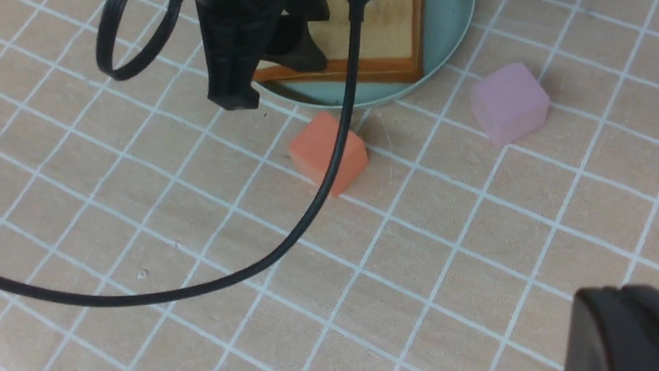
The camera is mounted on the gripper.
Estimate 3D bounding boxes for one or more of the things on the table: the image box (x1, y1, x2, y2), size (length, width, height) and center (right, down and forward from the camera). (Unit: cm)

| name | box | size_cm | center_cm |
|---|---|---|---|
| purple cube | [471, 64, 550, 147] | [4.2, 3.8, 3.6] | [11.5, -4.7, 43.6] |

